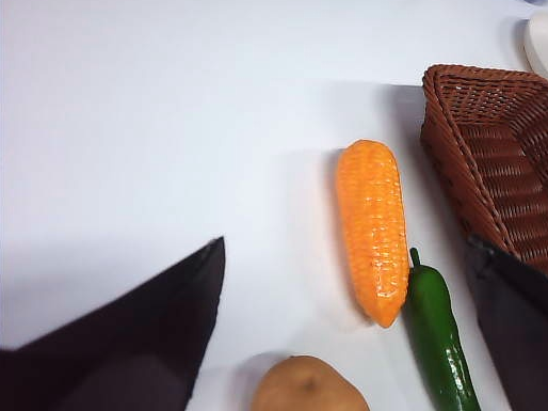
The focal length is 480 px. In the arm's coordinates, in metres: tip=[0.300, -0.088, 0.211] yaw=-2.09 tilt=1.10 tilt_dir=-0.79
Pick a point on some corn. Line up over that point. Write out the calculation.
Corn: at (373, 228)
Where the gripper would land: (190, 397)
Error right in the picture: about 0.089 m
Error up in the picture: about 0.099 m
Picture right, in the arm's axes = (cos(yaw), sin(yaw)) = (cos(-2.09), sin(-2.09)) = (-0.496, -0.868)
Picture up, in the arm's axes = (-sin(yaw), cos(yaw)) = (0.868, -0.496)
Move = error right * picture right + error up * picture up = 0.089 * (-0.496, -0.868) + 0.099 * (0.868, -0.496) = (0.042, -0.126) m
Target = tip + move = (0.300, -0.088) + (0.042, -0.126) = (0.342, -0.214) m
Length of the move = sqrt(0.042^2 + (-0.126)^2) = 0.133 m
Lined up to begin with (within 0.02 m)? 0.133 >= 0.02, so no
